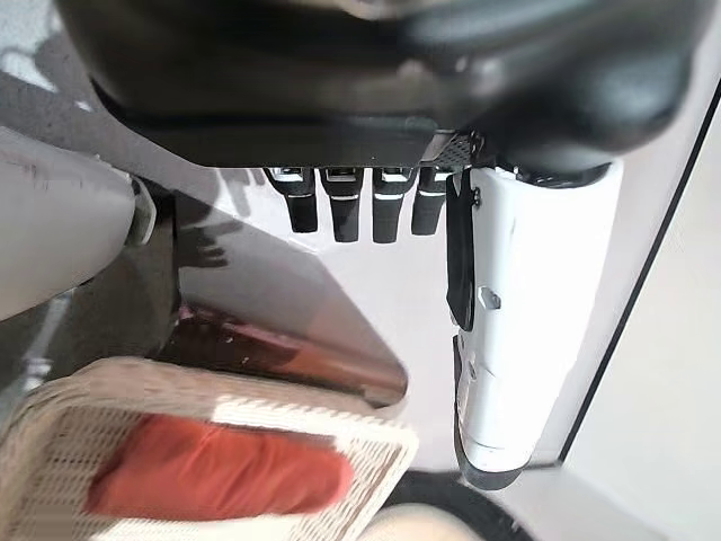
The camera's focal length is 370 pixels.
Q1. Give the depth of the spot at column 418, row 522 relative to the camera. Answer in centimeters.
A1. Its depth is about 58.2 cm.

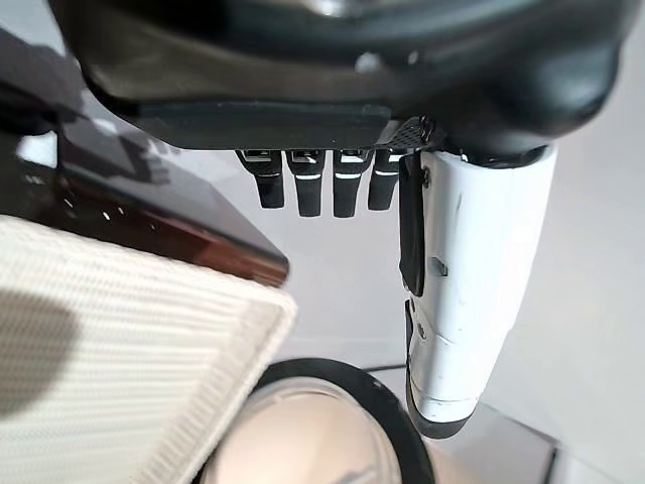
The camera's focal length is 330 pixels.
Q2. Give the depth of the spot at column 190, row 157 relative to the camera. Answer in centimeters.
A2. Its depth is about 76.3 cm.

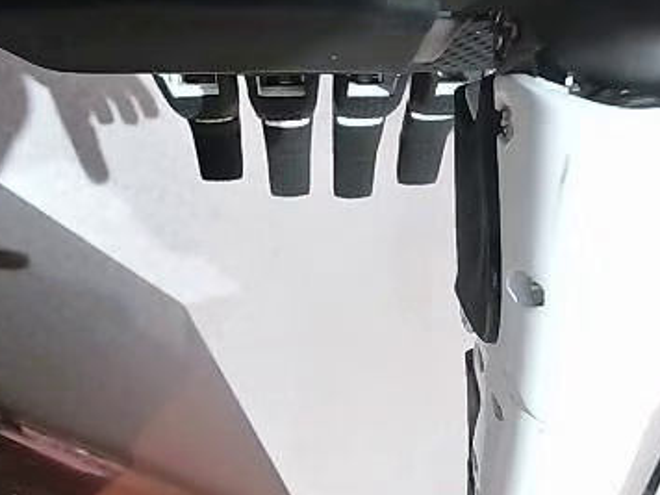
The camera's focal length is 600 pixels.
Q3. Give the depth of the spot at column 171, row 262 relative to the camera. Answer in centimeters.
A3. Its depth is about 76.8 cm.

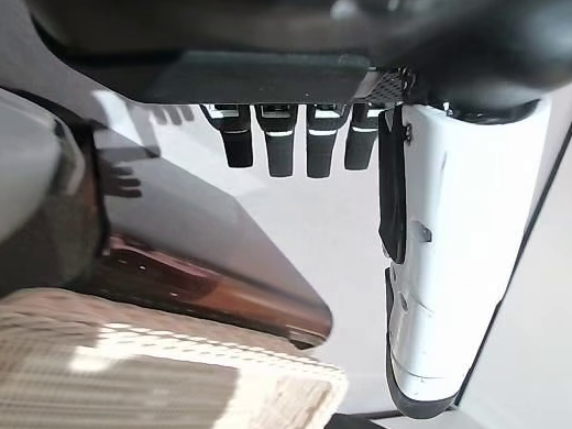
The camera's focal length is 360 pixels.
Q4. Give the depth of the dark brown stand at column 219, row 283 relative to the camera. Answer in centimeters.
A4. Its depth is about 35.0 cm.

